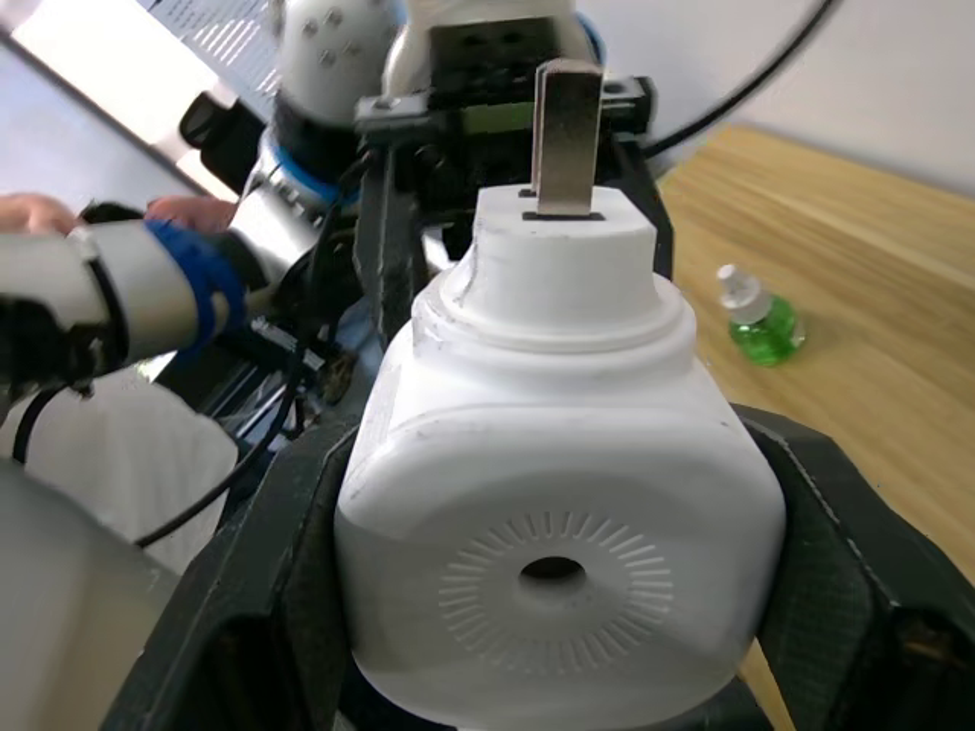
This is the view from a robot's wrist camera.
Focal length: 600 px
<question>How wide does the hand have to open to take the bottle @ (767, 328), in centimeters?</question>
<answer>Approximately 3.8 centimeters</answer>
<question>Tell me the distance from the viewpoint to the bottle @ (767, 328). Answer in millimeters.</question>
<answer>Approximately 396 millimeters</answer>
